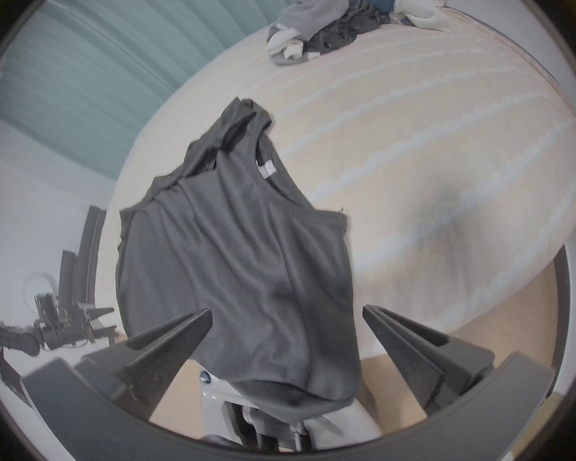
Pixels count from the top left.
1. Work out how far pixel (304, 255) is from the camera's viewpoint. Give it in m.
The camera is 0.140 m from pixel (304, 255).
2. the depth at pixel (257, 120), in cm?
About 21.1 cm.
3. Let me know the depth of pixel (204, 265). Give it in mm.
188 mm from the camera.
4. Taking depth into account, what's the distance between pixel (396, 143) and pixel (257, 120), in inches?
I'd say 7.3 in.
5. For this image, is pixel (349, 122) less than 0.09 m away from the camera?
No
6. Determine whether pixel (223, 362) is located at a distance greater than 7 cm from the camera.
Yes
